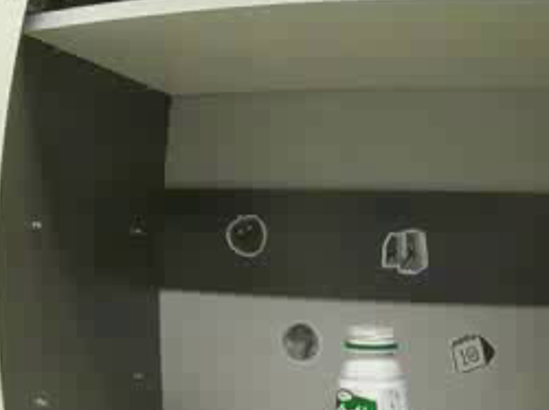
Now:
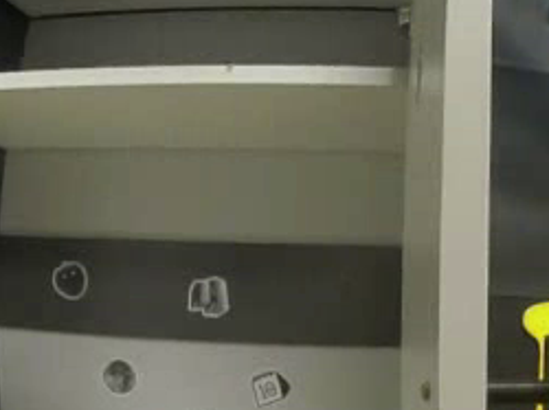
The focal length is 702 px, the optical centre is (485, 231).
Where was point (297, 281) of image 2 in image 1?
[505, 234]
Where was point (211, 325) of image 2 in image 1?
[408, 284]
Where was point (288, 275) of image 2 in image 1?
[496, 227]
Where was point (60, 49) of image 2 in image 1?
out of view
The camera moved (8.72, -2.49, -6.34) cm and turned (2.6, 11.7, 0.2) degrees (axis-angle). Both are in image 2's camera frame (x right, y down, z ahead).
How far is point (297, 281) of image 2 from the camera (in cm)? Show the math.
In image 1: (505, 234)
Lens distortion: too large to triangulate
Depth by eye ≈ 74.7 cm
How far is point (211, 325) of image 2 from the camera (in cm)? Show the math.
In image 1: (408, 284)
Lens distortion: too large to triangulate
Depth by eye ≈ 72.6 cm
